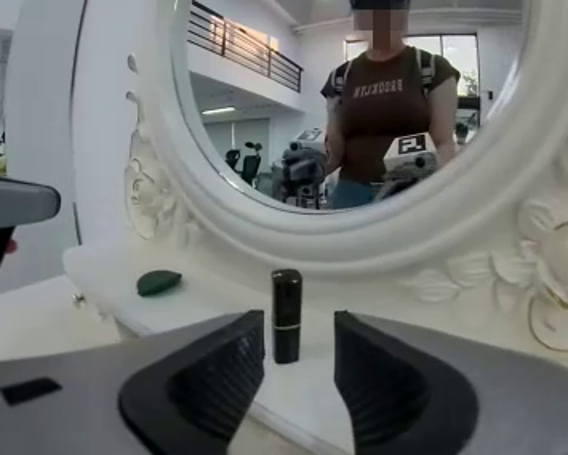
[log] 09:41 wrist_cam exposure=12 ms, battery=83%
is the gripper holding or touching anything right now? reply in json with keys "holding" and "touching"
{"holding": null, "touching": null}
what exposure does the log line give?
12 ms
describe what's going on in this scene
a gripper's two dark jaws are open in front of a small black tube with a gold band, standing on a white ledge. behind it is a mirror with an ornate white frame, and a dark green leaf-shaped thing lies off to the left. the mirror reflects someone in a dark brooklyn t-shirt holding gripper devices, in a bright room with a railing up above.
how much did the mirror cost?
can't tell the price of the mirror from a photo.
If you measured straight from the spot at <512, 233> to the lipstick at <285, 316> with a ruler, what would you get? Roughly is fine.
177 millimeters
How far does the spot at <93, 252> lie from the point of view of this shot? Roughly is fine.
346 millimeters
So how far away from us is the spot at <340, 404> in this picture? Roughly is fine.
143 millimeters
Which has the lower depth value, the lipstick at <285, 316> or the spot at <240, 221>?
the lipstick at <285, 316>
